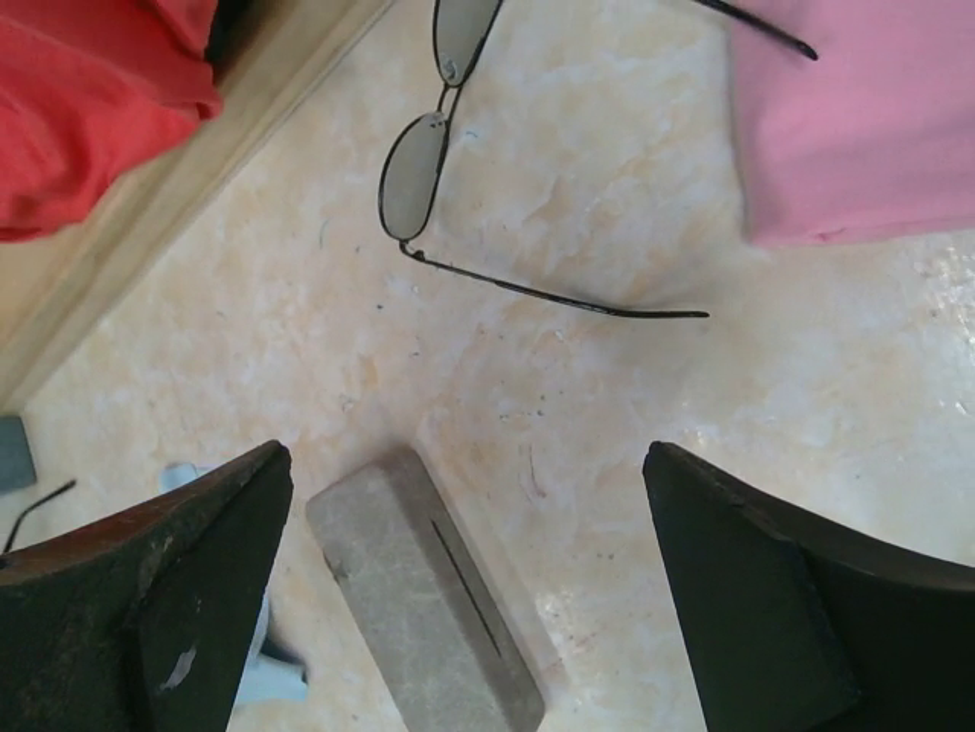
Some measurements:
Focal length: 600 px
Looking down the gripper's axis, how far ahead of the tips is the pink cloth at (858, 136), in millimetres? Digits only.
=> 106
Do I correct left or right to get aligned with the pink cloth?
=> right
